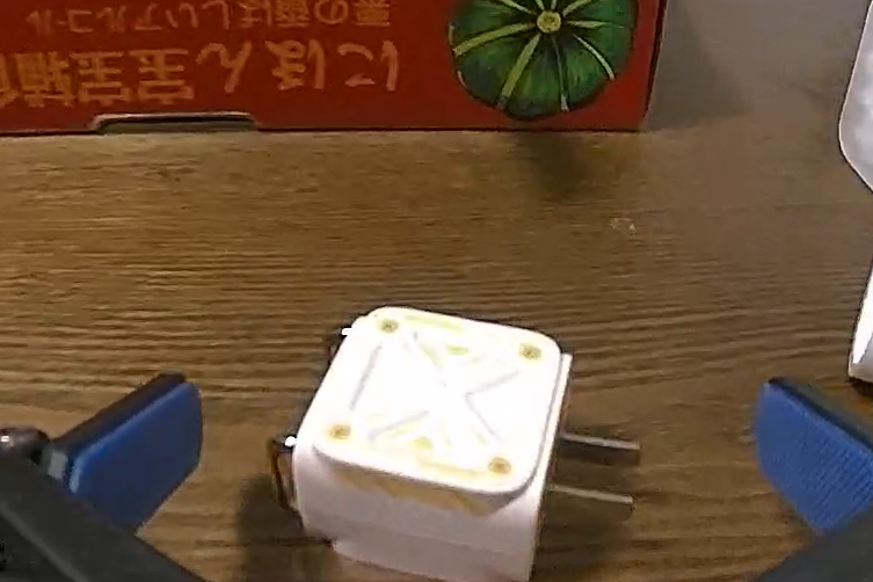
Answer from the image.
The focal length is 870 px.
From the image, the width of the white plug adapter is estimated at 4 cm.
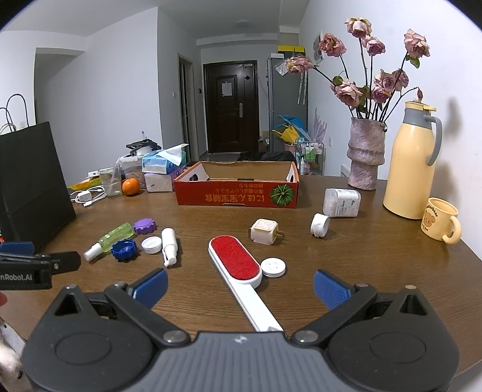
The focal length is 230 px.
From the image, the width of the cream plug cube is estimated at 5 cm.
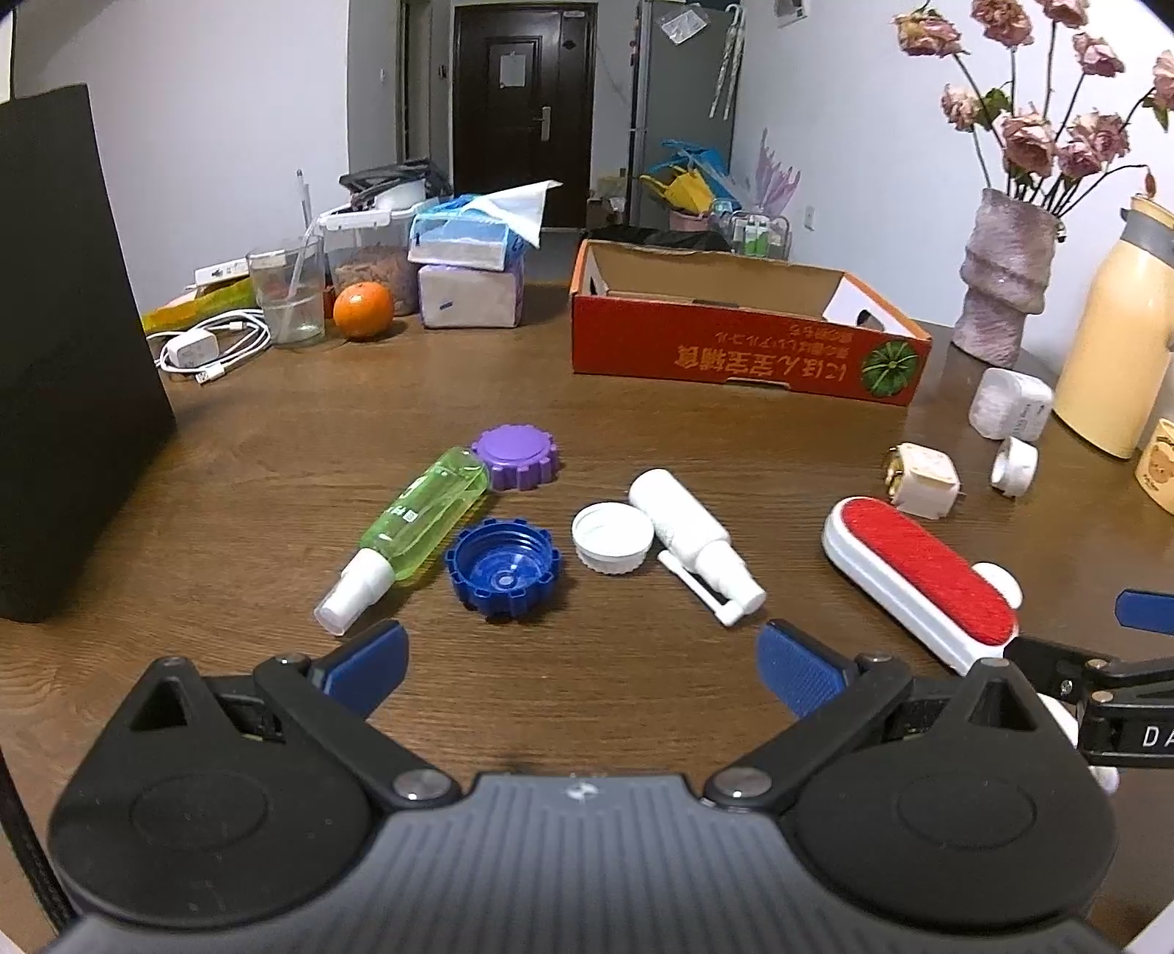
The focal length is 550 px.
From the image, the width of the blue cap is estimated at 5 cm.
